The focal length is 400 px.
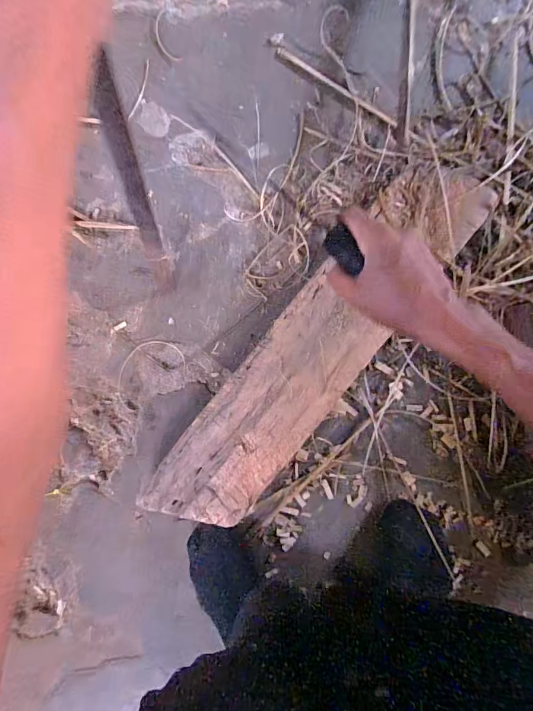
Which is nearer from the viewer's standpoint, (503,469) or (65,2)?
(65,2)

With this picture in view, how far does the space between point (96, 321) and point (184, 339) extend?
119 mm

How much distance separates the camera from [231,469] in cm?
46.9

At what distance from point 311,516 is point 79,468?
1.035 ft

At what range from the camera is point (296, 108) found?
53.3 centimetres

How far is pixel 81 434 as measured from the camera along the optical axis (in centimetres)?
53.1

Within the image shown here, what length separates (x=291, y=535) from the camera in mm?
518

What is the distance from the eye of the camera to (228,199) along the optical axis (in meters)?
0.533

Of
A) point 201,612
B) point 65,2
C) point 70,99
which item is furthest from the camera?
point 201,612

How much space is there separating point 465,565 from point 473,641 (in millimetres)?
98

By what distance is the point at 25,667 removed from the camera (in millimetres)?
514

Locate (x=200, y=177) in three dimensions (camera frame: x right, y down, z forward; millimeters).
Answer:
(-90, -241, 534)

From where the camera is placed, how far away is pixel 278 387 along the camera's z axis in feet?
1.552

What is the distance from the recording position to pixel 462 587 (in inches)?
20.12

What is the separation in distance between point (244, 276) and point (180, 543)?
0.359m

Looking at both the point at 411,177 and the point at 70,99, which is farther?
the point at 411,177

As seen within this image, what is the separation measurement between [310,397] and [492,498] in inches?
11.28

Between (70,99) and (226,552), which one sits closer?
(70,99)

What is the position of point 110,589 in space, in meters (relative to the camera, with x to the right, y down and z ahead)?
(-0.207, 0.310, 0.523)

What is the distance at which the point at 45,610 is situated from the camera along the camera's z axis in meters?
0.529

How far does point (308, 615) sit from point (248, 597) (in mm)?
79

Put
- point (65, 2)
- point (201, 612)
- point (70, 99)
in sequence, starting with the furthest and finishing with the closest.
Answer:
1. point (201, 612)
2. point (70, 99)
3. point (65, 2)

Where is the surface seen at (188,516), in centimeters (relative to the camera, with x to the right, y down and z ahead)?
(-9.2, 18.9, 46.6)
